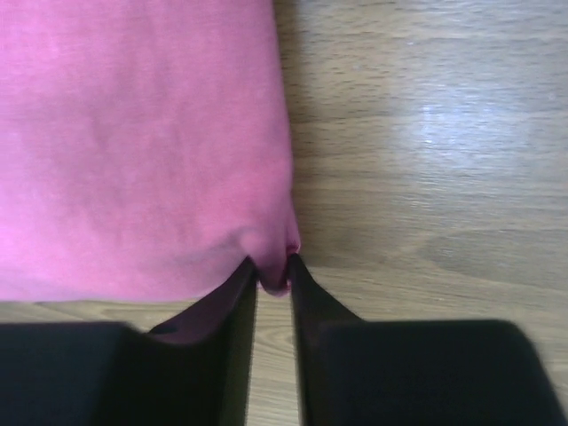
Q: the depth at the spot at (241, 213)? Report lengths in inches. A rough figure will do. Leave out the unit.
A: 5
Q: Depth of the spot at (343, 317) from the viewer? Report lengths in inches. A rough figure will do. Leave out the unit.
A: 3
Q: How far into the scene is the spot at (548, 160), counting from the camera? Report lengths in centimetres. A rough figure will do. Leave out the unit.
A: 11
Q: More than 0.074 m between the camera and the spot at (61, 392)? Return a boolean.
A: False
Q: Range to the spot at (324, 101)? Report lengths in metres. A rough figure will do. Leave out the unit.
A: 0.11
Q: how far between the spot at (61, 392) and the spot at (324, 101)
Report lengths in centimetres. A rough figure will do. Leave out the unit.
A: 10
